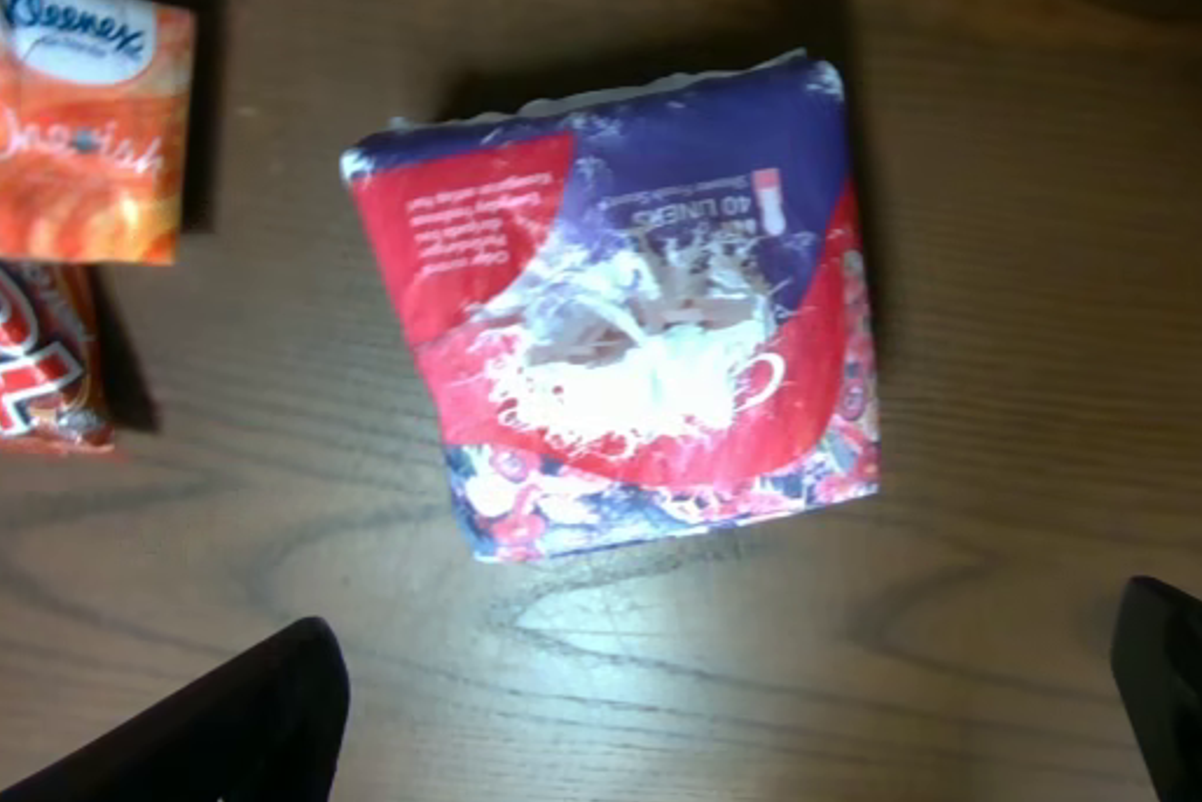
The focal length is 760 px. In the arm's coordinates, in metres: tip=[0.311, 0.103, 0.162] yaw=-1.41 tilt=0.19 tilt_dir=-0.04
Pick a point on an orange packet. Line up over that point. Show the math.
Orange packet: at (76, 47)
Where the gripper would land: (693, 418)
Error right in the image ≈ -0.160 m
Error up in the image ≈ 0.095 m
Image right, in the arm's axes = (cos(yaw), sin(yaw)) = (cos(-1.41), sin(-1.41)) = (0.160, -0.987)
Image up, in the arm's axes = (-sin(yaw), cos(yaw)) = (0.987, 0.160)
Move = error right × image right + error up × image up = -0.160 × (0.160, -0.987) + 0.095 × (0.987, 0.160) = (0.068, 0.173) m
New position = tip + move = (0.311, 0.103) + (0.068, 0.173) = (0.379, 0.276) m
Distance to move = √(0.068² + 0.173²) = 0.186 m
Lined up to begin with (within 0.02 m)? 0.186 ≥ 0.02, so no
